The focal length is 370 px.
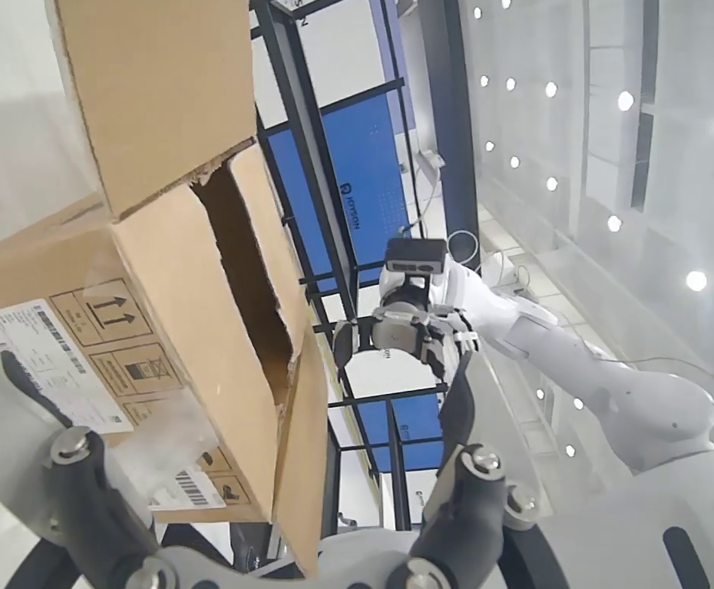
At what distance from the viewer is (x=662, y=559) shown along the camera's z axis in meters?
0.37

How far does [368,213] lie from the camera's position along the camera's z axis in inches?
127.81

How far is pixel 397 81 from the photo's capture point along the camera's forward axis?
2.79m

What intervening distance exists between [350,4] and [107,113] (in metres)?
3.03

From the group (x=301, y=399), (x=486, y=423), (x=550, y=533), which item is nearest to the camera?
(x=486, y=423)

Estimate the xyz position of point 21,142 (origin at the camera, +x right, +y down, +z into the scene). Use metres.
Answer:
(-0.275, -0.131, 0.264)

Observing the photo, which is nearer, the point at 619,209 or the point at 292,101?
the point at 292,101

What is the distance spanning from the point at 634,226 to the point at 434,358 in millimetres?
5374

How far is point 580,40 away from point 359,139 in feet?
10.85

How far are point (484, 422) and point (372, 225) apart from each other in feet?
10.67

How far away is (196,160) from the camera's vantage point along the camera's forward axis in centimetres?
22.3

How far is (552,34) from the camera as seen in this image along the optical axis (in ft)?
16.22

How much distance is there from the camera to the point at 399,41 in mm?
2680

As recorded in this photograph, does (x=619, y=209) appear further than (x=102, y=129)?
Yes

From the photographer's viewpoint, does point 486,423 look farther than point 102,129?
No

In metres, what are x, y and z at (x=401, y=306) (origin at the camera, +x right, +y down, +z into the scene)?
(0.058, 0.016, 0.510)

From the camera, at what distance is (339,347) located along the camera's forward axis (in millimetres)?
452

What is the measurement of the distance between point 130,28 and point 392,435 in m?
1.72

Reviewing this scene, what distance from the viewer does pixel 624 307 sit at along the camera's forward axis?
500.4 cm

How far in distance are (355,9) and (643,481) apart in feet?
9.81

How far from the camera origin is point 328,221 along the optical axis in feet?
3.13

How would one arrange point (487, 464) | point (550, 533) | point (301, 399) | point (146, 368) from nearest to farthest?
point (487, 464), point (146, 368), point (301, 399), point (550, 533)

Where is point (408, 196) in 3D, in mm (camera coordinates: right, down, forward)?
(408, -793, 3235)
